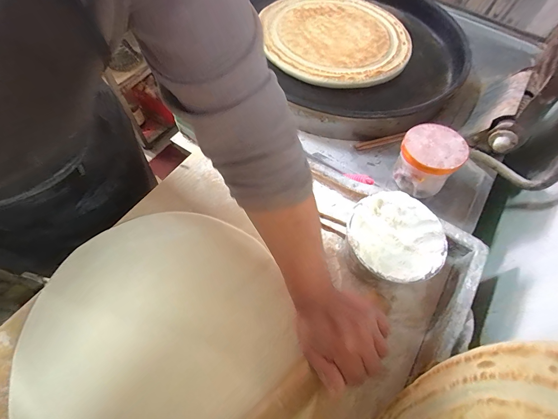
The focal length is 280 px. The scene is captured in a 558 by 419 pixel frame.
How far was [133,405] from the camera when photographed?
0.337 meters

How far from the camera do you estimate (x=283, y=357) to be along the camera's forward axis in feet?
1.177

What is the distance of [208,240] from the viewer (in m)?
0.455

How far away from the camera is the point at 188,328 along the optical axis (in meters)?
0.394

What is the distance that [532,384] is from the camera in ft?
0.651

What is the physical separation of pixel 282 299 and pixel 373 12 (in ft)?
2.559

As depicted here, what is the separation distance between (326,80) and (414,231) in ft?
1.258

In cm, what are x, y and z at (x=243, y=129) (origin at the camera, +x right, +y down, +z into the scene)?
(-3.5, -7.9, 27.9)

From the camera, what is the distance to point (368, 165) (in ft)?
1.794

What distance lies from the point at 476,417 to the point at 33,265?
593mm

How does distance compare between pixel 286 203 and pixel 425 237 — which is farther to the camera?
pixel 425 237

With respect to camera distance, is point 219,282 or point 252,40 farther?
point 219,282

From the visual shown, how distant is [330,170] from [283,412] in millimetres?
357

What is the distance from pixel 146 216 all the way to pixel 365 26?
69.0 cm

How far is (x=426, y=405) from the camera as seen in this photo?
277mm

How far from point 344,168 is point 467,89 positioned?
1.294ft

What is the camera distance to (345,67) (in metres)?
0.629

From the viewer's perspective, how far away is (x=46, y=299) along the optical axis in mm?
391

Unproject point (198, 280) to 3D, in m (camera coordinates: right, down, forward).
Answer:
(-0.123, 0.108, 0.430)

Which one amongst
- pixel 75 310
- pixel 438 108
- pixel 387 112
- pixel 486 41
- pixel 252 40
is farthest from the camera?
pixel 486 41

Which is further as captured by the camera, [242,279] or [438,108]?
[438,108]

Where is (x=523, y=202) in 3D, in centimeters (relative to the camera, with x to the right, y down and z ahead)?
(43.5, -1.2, 50.2)

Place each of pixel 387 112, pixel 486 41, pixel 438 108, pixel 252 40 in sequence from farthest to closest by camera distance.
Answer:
pixel 486 41 → pixel 438 108 → pixel 387 112 → pixel 252 40
